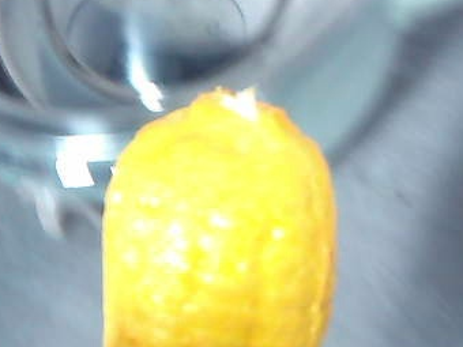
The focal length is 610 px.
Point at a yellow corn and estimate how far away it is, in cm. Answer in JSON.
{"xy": [214, 346], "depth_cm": 9.2}
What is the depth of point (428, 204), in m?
0.324
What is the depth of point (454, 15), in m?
0.332
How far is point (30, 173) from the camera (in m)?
0.243
